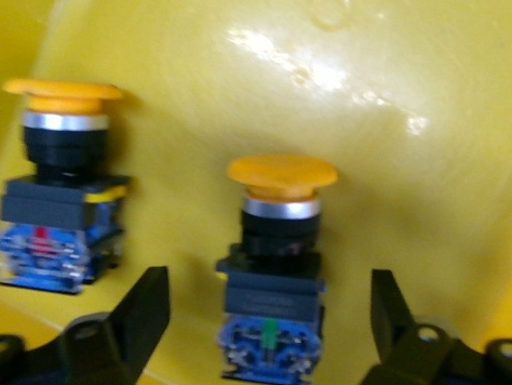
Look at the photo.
Sideways adjustment for the yellow-capped button at pixel 274,177? Answer in a sentence.
In the left-right direction, the yellow-capped button at pixel 274,177 is displaced from the claw by 0.002 metres right.
Homework: in the wrist camera image, how far above or below the gripper axis is the yellow-capped button at pixel 274,177? Answer in a sentence.
From the hand camera's perspective, the yellow-capped button at pixel 274,177 is offset from the gripper centerline by 0.047 metres up.
